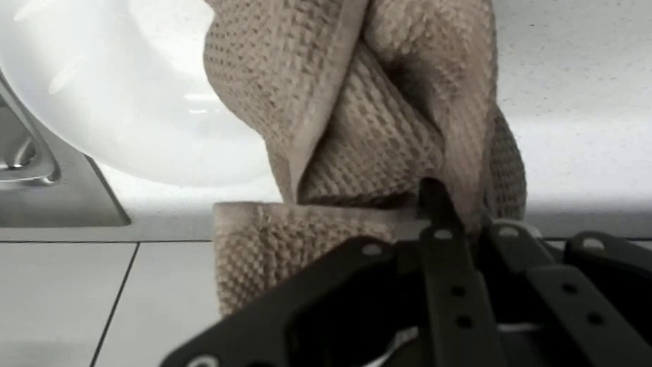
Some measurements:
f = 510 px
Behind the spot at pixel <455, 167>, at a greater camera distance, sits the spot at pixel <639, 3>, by 199 millimeters.
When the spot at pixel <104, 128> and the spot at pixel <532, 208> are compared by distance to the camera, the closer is the spot at pixel <104, 128>.
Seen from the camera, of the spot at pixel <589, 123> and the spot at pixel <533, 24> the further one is the spot at pixel <589, 123>.
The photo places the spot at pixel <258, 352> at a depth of 90 millimeters.
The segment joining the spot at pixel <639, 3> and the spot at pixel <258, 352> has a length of 378 millimeters.
